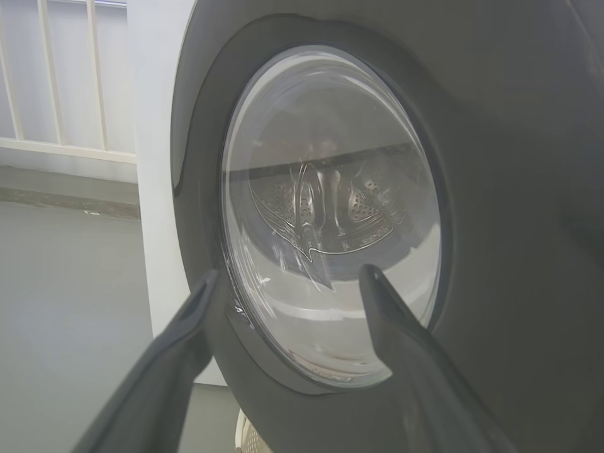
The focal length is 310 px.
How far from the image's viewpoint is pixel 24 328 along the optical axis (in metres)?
0.726

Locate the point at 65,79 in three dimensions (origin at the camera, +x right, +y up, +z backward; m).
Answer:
(-0.965, 0.602, -1.255)

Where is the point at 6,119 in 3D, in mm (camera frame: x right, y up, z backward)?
(-1295, 473, -1322)

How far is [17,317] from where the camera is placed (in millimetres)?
756

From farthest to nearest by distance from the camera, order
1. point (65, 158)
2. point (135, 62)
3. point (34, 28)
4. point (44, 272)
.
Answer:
point (65, 158)
point (34, 28)
point (44, 272)
point (135, 62)

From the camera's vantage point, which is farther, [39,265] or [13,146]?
[13,146]

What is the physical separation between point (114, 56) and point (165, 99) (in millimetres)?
1112

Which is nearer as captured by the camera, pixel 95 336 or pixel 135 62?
pixel 135 62

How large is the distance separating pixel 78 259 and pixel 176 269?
0.744 m

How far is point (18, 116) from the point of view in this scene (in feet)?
4.321

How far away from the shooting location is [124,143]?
1.373 metres

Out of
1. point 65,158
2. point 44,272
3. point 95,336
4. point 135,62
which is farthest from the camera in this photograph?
point 65,158

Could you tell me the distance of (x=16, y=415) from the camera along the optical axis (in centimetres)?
53.3

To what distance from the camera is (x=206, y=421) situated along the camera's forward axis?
573 mm

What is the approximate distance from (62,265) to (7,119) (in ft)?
2.836

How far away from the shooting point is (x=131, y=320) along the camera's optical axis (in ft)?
2.628

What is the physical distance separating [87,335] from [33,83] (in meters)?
1.168

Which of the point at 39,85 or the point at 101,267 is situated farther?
the point at 39,85

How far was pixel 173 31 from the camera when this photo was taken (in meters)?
0.385

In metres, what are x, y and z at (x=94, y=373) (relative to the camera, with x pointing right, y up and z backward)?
(-0.448, -0.318, -0.641)

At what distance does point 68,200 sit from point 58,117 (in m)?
0.358

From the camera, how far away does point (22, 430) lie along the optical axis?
0.508 metres

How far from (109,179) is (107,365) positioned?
1121 millimetres
